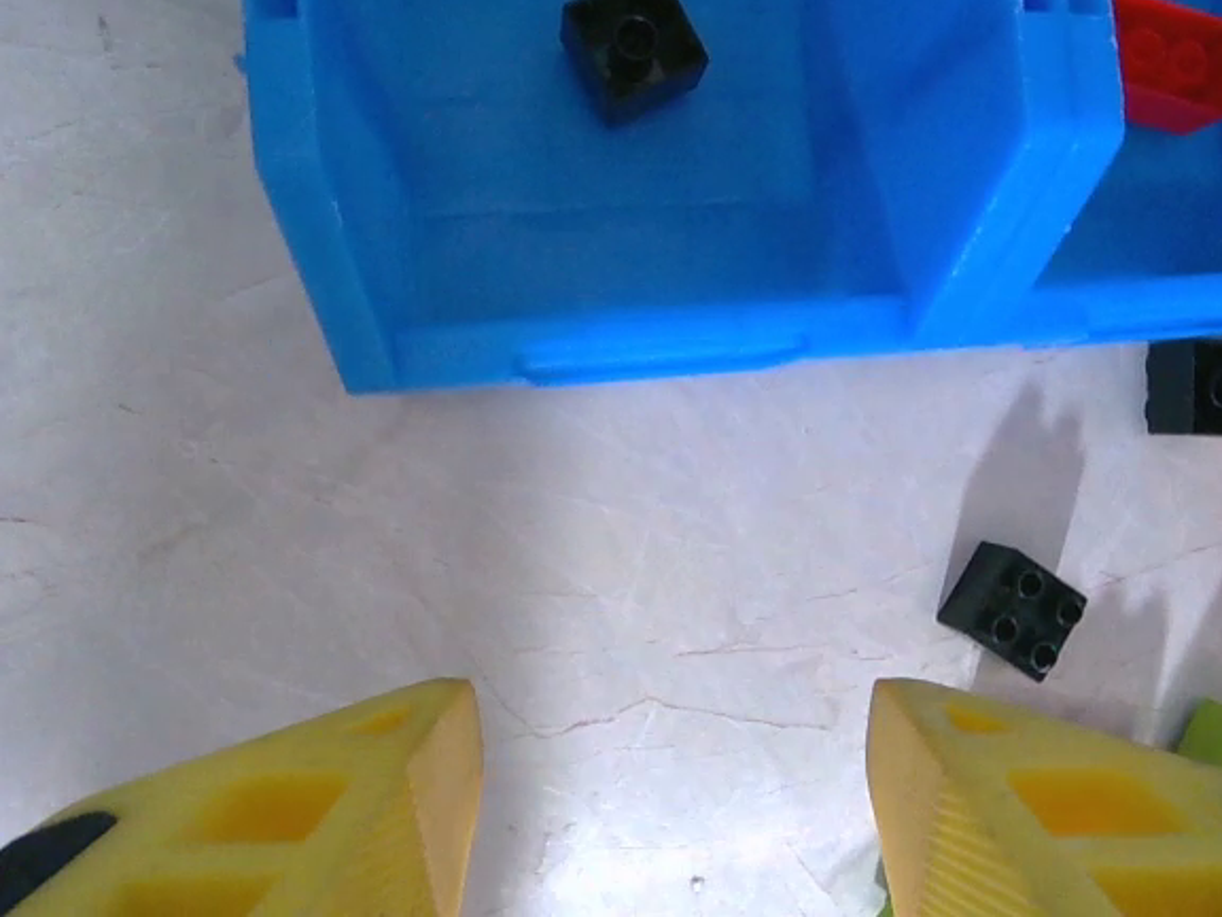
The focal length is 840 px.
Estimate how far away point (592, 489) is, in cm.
25.7
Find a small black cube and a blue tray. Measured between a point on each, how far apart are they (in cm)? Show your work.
Small black cube: pixel (639, 56), depth ≈ 23.6 cm
Blue tray: pixel (887, 151), depth ≈ 21.9 cm
Gap across the image ≈ 7.4 cm
Depth gap = 23.6 - 21.9 = 1.7 cm
Straight-line distance = sqrt(gap across the image^2 + depth gap^2) = sqrt(7.4^2 + 1.7^2) = 7.6 cm
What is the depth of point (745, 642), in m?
0.26
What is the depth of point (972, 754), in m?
0.07
